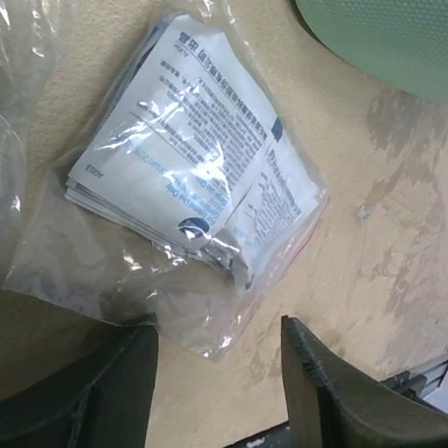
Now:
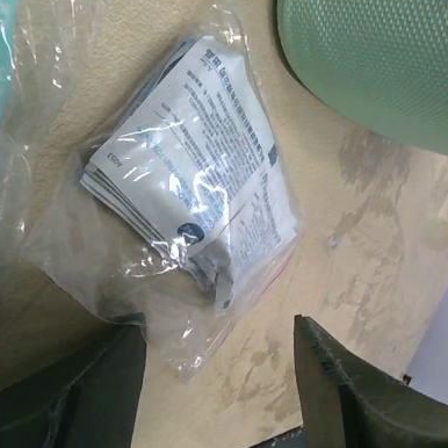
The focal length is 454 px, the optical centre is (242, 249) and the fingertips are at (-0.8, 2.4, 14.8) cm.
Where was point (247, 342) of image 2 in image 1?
[276, 318]
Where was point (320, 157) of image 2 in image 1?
[346, 121]
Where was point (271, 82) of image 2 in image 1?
[285, 42]
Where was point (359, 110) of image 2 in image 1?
[385, 69]
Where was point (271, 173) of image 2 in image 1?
[278, 149]
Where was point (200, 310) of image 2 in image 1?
[219, 296]
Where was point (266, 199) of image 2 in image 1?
[278, 174]
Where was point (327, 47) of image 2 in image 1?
out of view
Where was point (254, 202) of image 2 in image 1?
[262, 182]
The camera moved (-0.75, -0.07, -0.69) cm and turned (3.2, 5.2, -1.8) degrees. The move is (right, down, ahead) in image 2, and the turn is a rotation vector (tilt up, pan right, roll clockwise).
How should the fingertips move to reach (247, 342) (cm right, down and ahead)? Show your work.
In image 1: (276, 318)
Lens distortion: small
With the camera's turn undone = (276, 318) rotated by (-3.2, -5.2, 1.8) degrees = (232, 344)
Parallax in x = 232 - 247 = -15 px
Pixels from centre = 232 - 242 = -10 px
Depth = (focal length * move right - pixels from centre * move ahead) / parallax = (454 * (-0.75) - (-10) * (-0.69)) / (-15) = (-340.5 - 6.9) / (-15) = -347.4 / (-15) = 23.2 cm
Right of the camera = (x - centre x) * depth / focal length = (247 - 242) * 23.2 / 454 = 0.3 cm
Down from the camera = (y - centre y) * depth / focal length = (342 - 249) * 23.2 / 454 = 4.8 cm
Offset = (right, down, depth) - fingertips = (0.3, 4.8, 23.2) - (-0.8, 2.4, 14.8) = (1.1, 2.4, 8.4) cm
Between the fingers? no
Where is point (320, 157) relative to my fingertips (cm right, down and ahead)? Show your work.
In image 1: (346, 121)
Lens distortion: small
With the camera's turn undone = (346, 121) rotated by (-3.2, -5.2, 1.8) degrees = (306, 152)
Parallax in x = 306 - 320 = -14 px
Pixels from centre = 306 - 242 = 64 px
Depth = (focal length * move right - pixels from centre * move ahead) / parallax = (454 * (-0.75) - 64 * (-0.69)) / (-14) = (-340.5 - (-44.16)) / (-14) = -296.34 / (-14) = 21.2 cm
Right of the camera = (x - centre x) * depth / focal length = (320 - 242) * 21.2 / 454 = 3.6 cm
Down from the camera = (y - centre y) * depth / focal length = (157 - 249) * 21.2 / 454 = -4.3 cm
Offset = (right, down, depth) - fingertips = (3.6, -4.3, 21.2) - (-0.8, 2.4, 14.8) = (4.4, -6.7, 6.4) cm
Between the fingers? no
